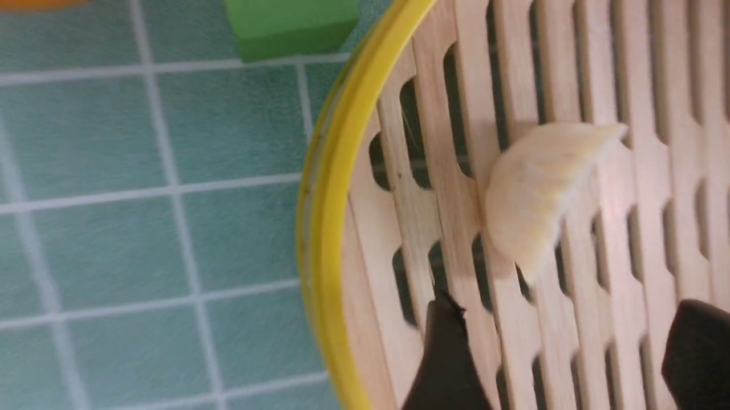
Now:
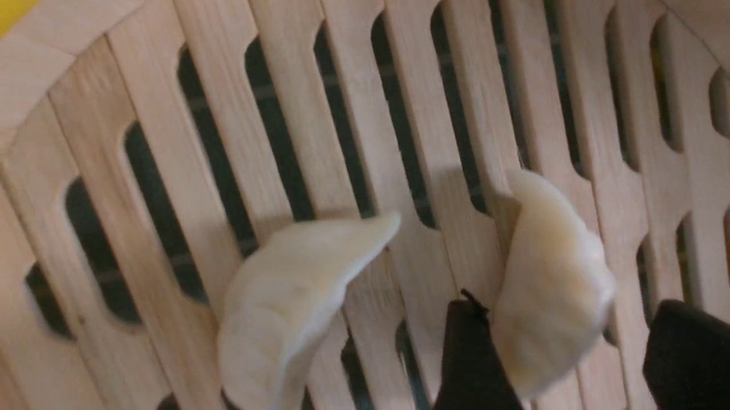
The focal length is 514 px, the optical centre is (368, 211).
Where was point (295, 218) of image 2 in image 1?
[539, 123]
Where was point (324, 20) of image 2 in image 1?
out of view
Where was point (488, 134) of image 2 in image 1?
[673, 84]
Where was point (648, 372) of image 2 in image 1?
on the gripper
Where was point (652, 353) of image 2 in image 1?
on the gripper
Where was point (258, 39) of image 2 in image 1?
out of view
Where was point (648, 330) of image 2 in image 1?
on the gripper
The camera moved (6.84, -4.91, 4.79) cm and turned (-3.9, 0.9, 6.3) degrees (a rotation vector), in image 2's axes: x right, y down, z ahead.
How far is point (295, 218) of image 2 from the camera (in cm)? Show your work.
Same point in image 1: (539, 123)
Lens distortion: small
Corrected for the turn = (539, 123) rotated by (3.9, -0.9, -6.3) degrees = (520, 69)
Shift in x = 520 - 295 = 225 px
Pixels from centre = 520 - 368 = 152 px
Depth = (focal length · move right - pixels from centre · move ahead) / shift = (514 · 6.84 - 152 · 4.79) / 225 = (3515.76 - 728.08) / 225 = 2787.68 / 225 = 12.4 cm
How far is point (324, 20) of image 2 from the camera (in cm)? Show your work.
Same point in image 1: out of view, so can't triangulate
Depth by eye ≈ 12.0 cm
